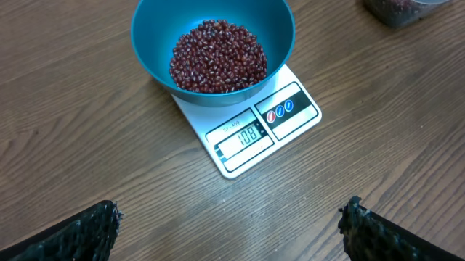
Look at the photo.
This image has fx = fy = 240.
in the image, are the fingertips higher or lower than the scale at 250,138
The fingertips are lower in the image.

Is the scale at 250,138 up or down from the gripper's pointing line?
Move the gripper down.

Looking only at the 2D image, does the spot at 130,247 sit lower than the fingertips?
Yes.

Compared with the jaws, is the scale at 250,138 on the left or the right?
From what I can see, right.

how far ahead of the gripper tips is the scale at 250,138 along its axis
Around 187 mm to go.

